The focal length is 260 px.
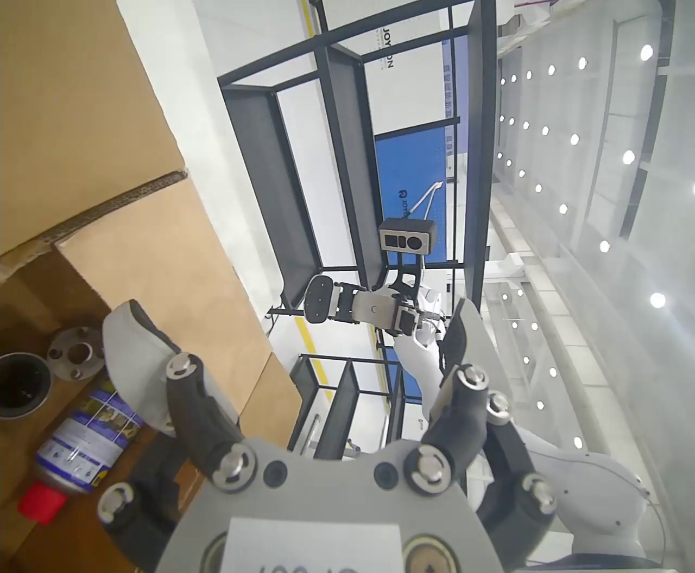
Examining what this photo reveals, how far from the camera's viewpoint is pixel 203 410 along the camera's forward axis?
2.69 inches

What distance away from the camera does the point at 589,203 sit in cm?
353.1

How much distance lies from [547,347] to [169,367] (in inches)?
221.56

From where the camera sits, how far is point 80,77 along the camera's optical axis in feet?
0.45

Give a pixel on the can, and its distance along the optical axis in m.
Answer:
(81, 440), 0.214 m

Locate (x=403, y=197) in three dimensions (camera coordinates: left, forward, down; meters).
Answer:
(-0.763, 2.776, -1.010)

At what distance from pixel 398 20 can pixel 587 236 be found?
491.1 centimetres

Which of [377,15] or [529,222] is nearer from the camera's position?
[377,15]

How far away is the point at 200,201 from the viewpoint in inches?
9.41

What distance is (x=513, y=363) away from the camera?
4386 millimetres

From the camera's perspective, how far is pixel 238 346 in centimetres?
28.5

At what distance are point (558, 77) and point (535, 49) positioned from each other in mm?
712

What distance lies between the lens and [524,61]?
3988mm

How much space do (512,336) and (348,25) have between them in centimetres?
534.0

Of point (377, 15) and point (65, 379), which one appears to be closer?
point (65, 379)

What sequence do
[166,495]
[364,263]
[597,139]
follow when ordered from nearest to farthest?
[166,495]
[364,263]
[597,139]

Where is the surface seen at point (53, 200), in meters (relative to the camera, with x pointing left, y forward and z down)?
(0.158, 0.135, -0.052)

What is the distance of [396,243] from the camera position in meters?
0.33
